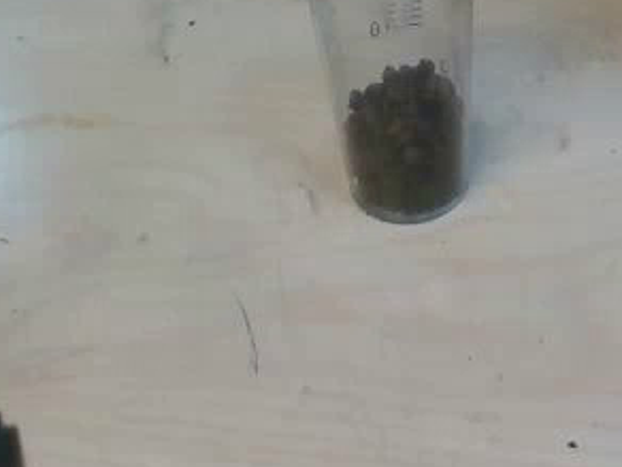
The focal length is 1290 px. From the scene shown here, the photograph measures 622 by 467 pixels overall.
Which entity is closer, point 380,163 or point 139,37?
point 380,163

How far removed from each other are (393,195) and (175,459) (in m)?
0.107

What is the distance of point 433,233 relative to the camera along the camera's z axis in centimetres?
42.0

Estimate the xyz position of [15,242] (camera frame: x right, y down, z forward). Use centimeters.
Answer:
(-9.9, 0.3, 43.9)

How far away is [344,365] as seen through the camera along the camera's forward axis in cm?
39.2

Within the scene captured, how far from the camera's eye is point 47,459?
384mm

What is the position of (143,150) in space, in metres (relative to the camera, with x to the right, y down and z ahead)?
(-0.059, -0.029, 0.459)

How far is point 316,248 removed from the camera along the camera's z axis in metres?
0.422

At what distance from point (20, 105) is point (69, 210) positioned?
58 millimetres

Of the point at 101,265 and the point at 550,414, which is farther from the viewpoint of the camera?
the point at 101,265

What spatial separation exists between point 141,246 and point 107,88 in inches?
3.11

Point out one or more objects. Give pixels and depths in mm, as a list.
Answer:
- beans (405, 133): 388 mm
- table (94, 367): 403 mm

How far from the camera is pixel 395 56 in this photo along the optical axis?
0.359 metres

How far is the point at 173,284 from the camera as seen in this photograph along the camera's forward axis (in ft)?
1.375

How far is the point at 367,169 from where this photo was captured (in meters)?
0.409

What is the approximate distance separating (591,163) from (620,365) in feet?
0.266

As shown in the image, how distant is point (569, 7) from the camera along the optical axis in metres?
0.481

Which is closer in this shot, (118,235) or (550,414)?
(550,414)
